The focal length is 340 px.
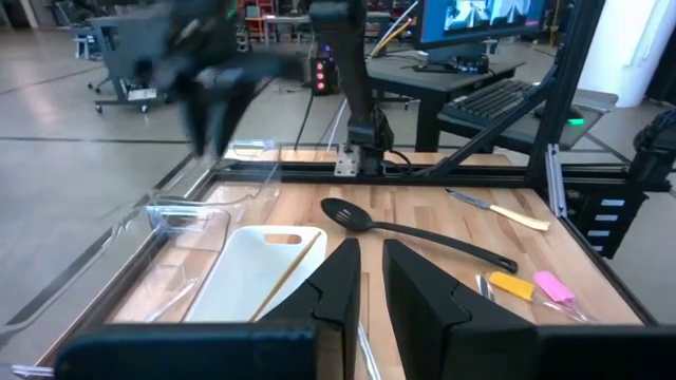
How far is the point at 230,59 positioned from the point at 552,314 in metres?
0.506

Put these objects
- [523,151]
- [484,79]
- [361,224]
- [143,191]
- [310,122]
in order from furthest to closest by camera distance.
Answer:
[310,122], [143,191], [484,79], [523,151], [361,224]

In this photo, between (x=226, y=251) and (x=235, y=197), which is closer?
(x=226, y=251)

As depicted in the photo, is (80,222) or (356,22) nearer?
(356,22)

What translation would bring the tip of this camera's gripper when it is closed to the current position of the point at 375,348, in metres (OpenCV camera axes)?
(0.032, 0.173, 0.311)

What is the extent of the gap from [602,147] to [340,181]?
10.226 ft

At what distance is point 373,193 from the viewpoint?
0.740 metres

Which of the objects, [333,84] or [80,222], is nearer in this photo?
[80,222]

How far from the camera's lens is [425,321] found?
0.069m

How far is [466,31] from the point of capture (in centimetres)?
103.8

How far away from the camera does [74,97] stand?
4.355 m

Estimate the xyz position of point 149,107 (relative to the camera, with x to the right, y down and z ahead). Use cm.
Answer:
(-230.0, -103.5, 408.0)

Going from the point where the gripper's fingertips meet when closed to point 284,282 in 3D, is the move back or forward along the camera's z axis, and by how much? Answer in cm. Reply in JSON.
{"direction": "forward", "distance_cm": 35.1}

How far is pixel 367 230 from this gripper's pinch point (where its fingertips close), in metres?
0.522

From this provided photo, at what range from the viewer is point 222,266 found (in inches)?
17.84

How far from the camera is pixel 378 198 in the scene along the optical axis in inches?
28.47

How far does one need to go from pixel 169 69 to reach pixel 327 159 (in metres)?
0.579

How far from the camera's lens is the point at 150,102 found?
4.044 meters

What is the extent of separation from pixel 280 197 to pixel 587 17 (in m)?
0.649

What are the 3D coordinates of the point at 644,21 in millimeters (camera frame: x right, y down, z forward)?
(2836, -1603, 3168)

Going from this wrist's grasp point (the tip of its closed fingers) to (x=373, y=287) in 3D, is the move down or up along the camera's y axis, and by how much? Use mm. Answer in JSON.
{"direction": "down", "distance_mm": 122}

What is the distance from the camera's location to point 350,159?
32.89 inches

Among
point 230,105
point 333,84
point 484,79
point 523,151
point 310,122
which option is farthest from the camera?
point 333,84

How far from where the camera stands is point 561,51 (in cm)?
62.0

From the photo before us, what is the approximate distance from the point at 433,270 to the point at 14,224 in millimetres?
2935

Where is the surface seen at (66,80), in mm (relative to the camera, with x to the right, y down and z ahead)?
(-4061, -1663, 4998)

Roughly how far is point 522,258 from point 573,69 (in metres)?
0.363
